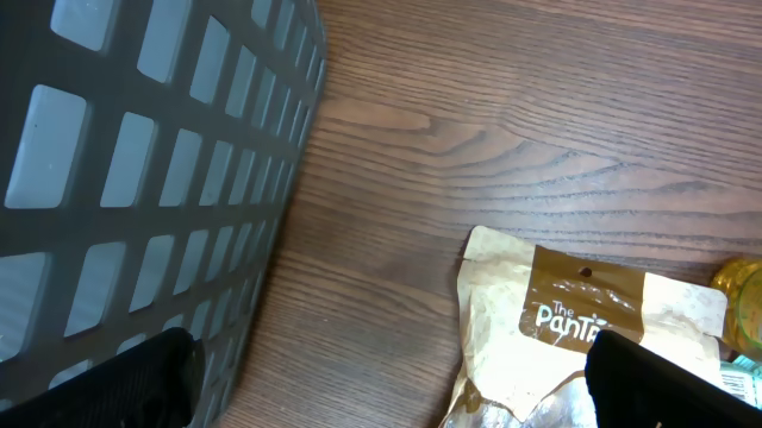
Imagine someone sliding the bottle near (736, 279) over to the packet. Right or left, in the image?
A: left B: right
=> A: left
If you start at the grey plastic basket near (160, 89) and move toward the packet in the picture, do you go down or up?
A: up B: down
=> B: down
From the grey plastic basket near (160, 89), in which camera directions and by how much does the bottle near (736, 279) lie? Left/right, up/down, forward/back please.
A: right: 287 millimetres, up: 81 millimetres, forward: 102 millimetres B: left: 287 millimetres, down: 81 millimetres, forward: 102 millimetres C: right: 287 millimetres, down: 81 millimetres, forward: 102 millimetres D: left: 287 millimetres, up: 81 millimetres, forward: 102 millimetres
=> C: right: 287 millimetres, down: 81 millimetres, forward: 102 millimetres
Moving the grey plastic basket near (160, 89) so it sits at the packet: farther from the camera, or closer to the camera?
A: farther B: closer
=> A: farther
